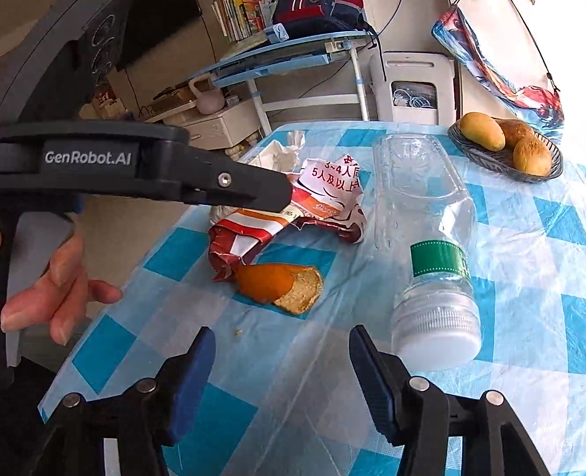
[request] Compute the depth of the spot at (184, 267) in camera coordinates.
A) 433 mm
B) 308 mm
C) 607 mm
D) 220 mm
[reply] D) 220 mm
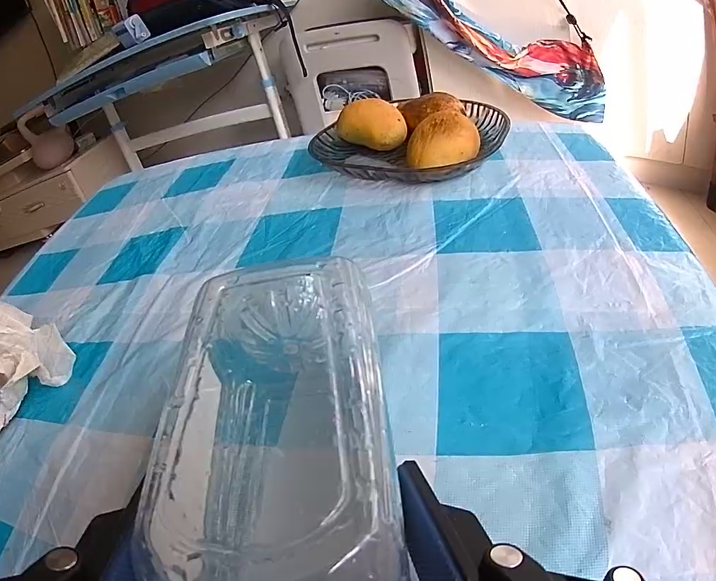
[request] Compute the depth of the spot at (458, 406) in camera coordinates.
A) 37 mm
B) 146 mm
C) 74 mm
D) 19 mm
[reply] B) 146 mm
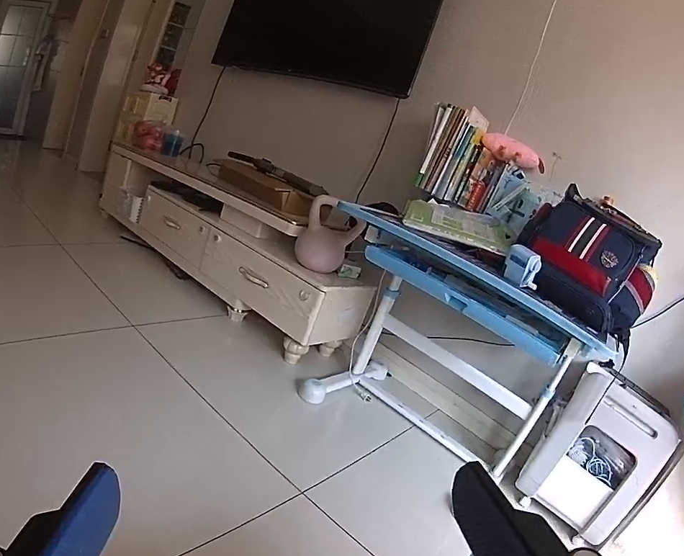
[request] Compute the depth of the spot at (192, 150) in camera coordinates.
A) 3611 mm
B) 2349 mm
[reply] B) 2349 mm
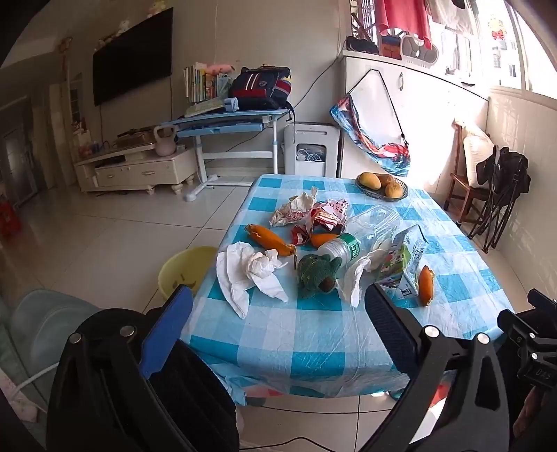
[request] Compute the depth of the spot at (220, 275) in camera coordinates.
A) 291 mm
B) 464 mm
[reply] A) 291 mm
